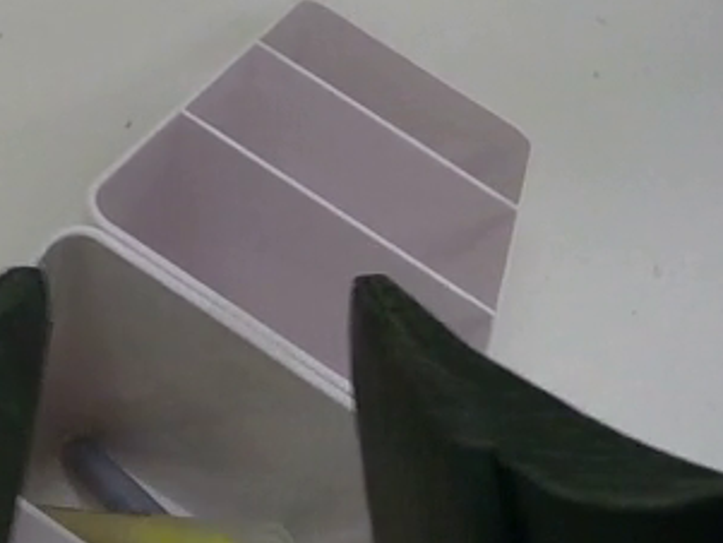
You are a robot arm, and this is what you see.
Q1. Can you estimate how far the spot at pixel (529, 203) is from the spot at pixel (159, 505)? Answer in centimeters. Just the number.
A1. 20.4

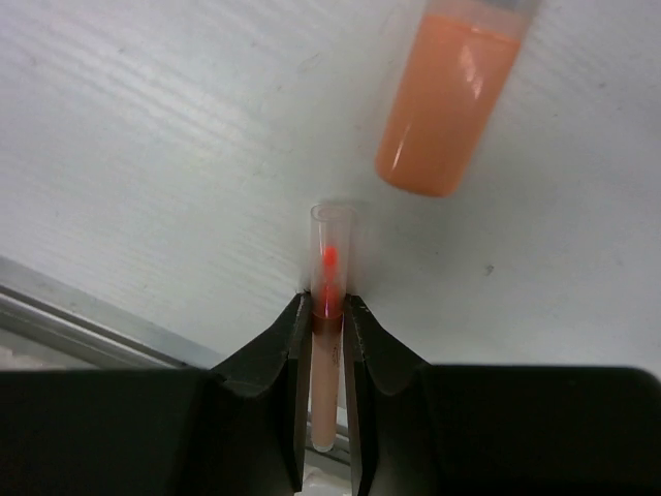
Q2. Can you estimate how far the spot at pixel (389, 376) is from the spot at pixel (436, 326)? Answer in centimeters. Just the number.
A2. 8.2

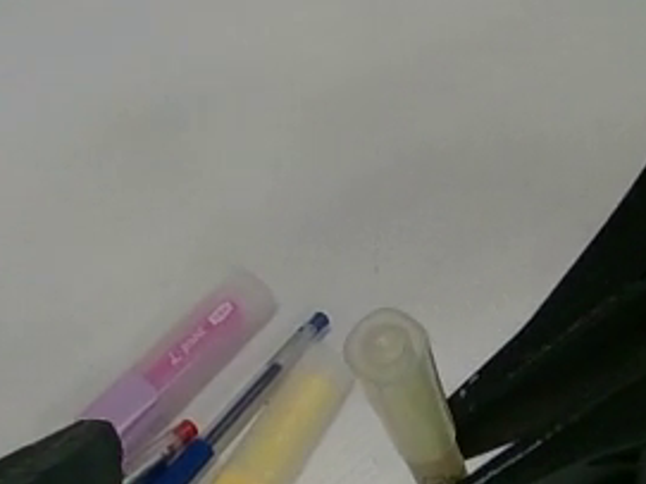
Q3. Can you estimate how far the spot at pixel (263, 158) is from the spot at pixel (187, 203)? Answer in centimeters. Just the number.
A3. 4.9

